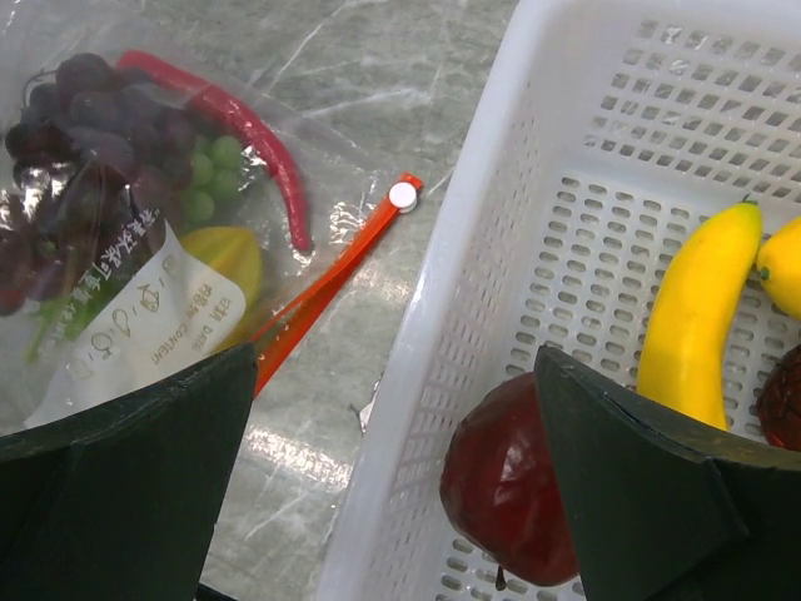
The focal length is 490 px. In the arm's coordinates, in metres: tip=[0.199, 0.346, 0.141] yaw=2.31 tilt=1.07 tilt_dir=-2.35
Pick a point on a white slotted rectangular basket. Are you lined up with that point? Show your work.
White slotted rectangular basket: at (463, 288)
Going straight down, the gripper lands at: (402, 363)
Error right in the image ≈ 0.021 m
Error up in the image ≈ 0.029 m
Image right, in the arm's axes = (cos(yaw), sin(yaw)) = (cos(2.31), sin(2.31)) = (-0.674, 0.739)
Image up, in the arm's axes = (-sin(yaw), cos(yaw)) = (-0.739, -0.674)
Move = error right × image right + error up × image up = 0.021 × (-0.674, 0.739) + 0.029 × (-0.739, -0.674) = (-0.036, -0.004) m
New position = tip + move = (0.199, 0.346) + (-0.036, -0.004) = (0.163, 0.342) m
Distance to move = √((-0.036)² + (-0.004)²) = 0.036 m
Lined up (within 0.02 m)? 0.036 ≥ 0.02, so no
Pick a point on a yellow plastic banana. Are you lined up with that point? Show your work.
Yellow plastic banana: at (701, 312)
Going straight down, the gripper lands at: (402, 363)
Error right in the image ≈ 0.134 m
Error up in the image ≈ 0.027 m
Image right, in the arm's axes = (cos(yaw), sin(yaw)) = (cos(2.31), sin(2.31)) = (-0.674, 0.739)
Image up, in the arm's axes = (-sin(yaw), cos(yaw)) = (-0.739, -0.674)
Move = error right × image right + error up × image up = 0.134 × (-0.674, 0.739) + 0.027 × (-0.739, -0.674) = (-0.110, 0.081) m
New position = tip + move = (0.199, 0.346) + (-0.110, 0.081) = (0.089, 0.427) m
Distance to move = √((-0.110)² + 0.081²) = 0.137 m
Lined up (within 0.02 m)? 0.137 ≥ 0.02, so no
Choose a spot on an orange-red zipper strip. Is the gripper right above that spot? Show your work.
Orange-red zipper strip: at (331, 296)
Going straight down, the gripper lands at: (402, 363)
Error right in the image ≈ -0.054 m
Error up in the image ≈ 0.044 m
Image right, in the arm's axes = (cos(yaw), sin(yaw)) = (cos(2.31), sin(2.31)) = (-0.674, 0.739)
Image up, in the arm's axes = (-sin(yaw), cos(yaw)) = (-0.739, -0.674)
Move = error right × image right + error up × image up = -0.054 × (-0.674, 0.739) + 0.044 × (-0.739, -0.674) = (0.004, -0.070) m
New position = tip + move = (0.199, 0.346) + (0.004, -0.070) = (0.203, 0.276) m
Distance to move = √(0.004² + (-0.070)²) = 0.070 m
Lined up (within 0.02 m)? 0.070 ≥ 0.02, so no
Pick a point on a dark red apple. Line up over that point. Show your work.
Dark red apple: at (512, 488)
Going straight down, the gripper lands at: (402, 363)
Error right in the image ≈ 0.040 m
Error up in the image ≈ -0.047 m
Image right, in the arm's axes = (cos(yaw), sin(yaw)) = (cos(2.31), sin(2.31)) = (-0.674, 0.739)
Image up, in the arm's axes = (-sin(yaw), cos(yaw)) = (-0.739, -0.674)
Move = error right × image right + error up × image up = 0.040 × (-0.674, 0.739) + (-0.047) × (-0.739, -0.674) = (0.008, 0.061) m
New position = tip + move = (0.199, 0.346) + (0.008, 0.061) = (0.207, 0.407) m
Distance to move = √(0.008² + 0.061²) = 0.062 m
Lined up before the move (within 0.02 m)? 0.062 ≥ 0.02, so no
